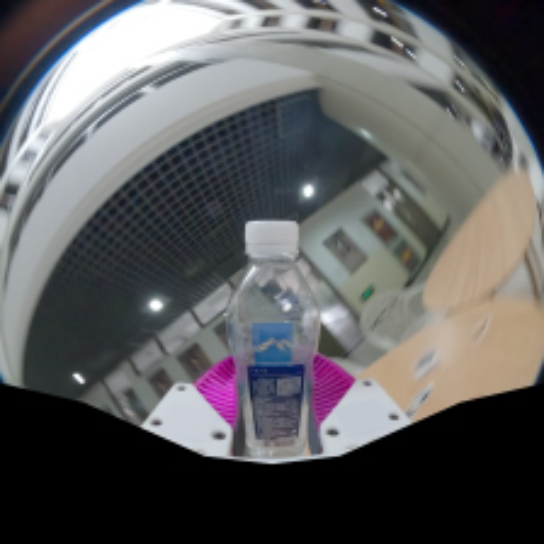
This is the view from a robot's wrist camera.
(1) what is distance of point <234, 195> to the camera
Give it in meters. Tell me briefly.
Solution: Somewhere near 2.30 metres.
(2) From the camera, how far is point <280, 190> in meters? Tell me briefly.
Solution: Maybe 2.88 metres.
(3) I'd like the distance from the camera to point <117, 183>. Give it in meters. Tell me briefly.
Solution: Estimated at 1.17 metres.
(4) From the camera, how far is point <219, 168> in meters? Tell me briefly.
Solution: About 1.83 metres.
